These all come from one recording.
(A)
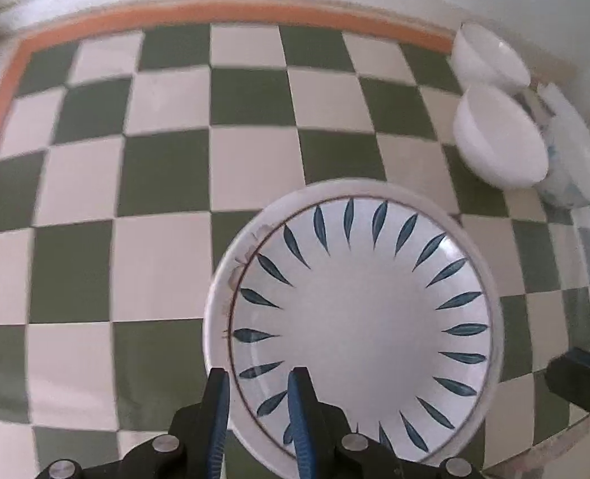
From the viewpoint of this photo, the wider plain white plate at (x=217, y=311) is 19.2 centimetres away.
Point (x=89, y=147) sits 25.7 centimetres from the camera.
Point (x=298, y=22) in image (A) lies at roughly 35.7 centimetres from the camera.
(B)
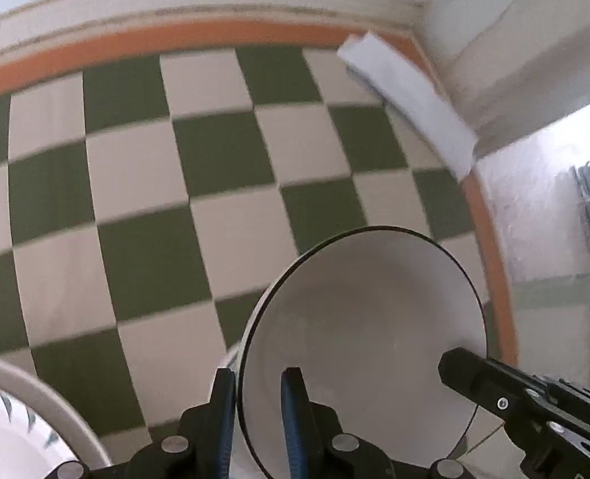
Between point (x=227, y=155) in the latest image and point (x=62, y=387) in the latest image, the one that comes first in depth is point (x=62, y=387) in the latest image.
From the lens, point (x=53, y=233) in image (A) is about 22.7 centimetres away.
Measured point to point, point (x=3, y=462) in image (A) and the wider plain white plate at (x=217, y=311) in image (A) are 22.9 centimetres apart.
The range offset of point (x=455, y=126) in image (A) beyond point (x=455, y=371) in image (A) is 9.3 centimetres.
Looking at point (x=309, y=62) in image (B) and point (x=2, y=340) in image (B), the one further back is point (x=309, y=62) in image (B).
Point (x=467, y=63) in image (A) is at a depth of 34.4 centimetres.
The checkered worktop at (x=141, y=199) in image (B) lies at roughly 25.1 centimetres from the camera.
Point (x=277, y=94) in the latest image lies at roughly 31.7 centimetres from the camera.
